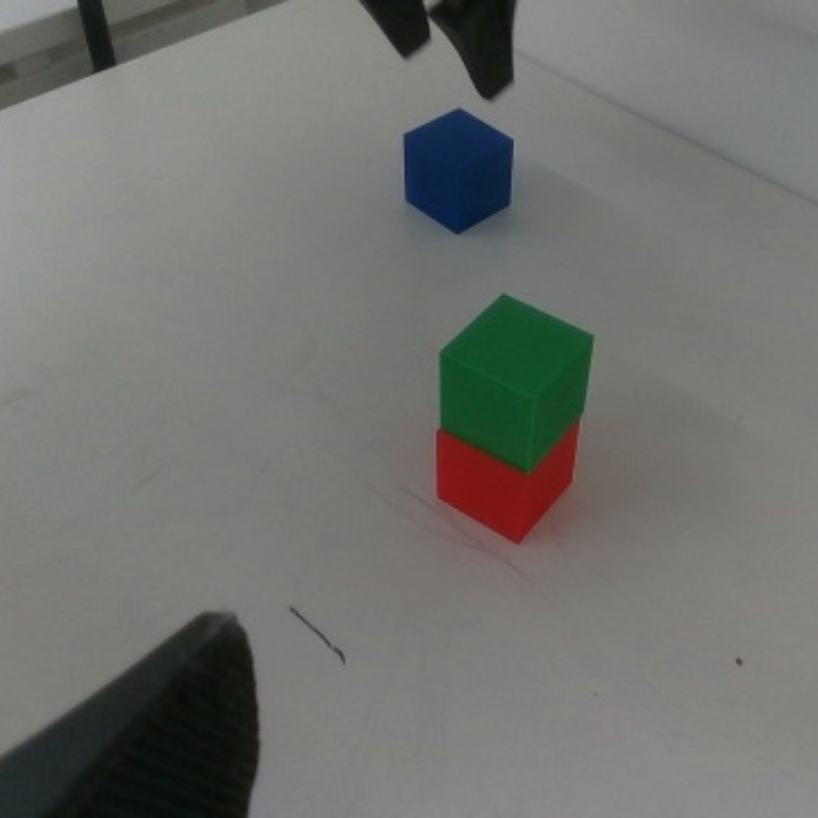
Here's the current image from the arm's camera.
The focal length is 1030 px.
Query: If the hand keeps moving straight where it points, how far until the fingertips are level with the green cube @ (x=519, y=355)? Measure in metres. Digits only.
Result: 0.332
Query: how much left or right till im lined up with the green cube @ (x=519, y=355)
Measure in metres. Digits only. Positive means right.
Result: -0.007
